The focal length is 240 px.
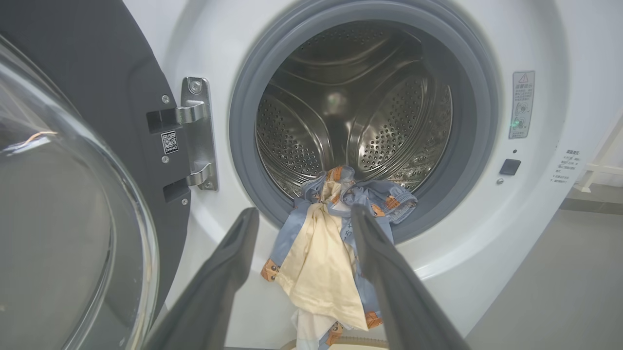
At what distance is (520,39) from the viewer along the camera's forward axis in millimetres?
218

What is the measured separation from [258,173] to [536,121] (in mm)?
334

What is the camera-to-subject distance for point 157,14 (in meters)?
0.213

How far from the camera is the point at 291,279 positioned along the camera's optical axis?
35.8 centimetres

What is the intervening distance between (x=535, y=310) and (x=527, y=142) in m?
0.723

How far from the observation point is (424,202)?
14.33 inches

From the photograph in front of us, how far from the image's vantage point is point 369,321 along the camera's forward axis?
322mm

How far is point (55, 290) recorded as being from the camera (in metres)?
0.152

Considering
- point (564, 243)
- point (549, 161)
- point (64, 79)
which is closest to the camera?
point (64, 79)

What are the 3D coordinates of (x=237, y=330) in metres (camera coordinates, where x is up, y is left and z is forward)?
(-0.298, 0.154, 0.480)

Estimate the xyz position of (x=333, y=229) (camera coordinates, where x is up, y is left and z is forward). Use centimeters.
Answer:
(-6.3, -3.1, 34.1)

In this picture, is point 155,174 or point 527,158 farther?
point 527,158

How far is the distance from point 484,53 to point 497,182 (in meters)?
0.164

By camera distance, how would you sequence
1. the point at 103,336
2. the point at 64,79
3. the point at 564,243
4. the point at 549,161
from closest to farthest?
the point at 64,79 → the point at 103,336 → the point at 549,161 → the point at 564,243

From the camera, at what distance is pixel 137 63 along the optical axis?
6.63 inches

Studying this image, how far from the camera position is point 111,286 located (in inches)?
7.55

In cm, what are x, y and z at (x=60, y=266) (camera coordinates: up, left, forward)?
(-5.4, 17.0, 15.0)

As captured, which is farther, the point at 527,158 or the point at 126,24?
the point at 527,158

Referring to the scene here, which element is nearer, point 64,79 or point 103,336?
point 64,79

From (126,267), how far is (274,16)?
0.264 meters

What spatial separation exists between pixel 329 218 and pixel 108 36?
300 mm

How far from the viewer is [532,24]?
209mm

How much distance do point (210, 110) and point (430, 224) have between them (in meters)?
0.332
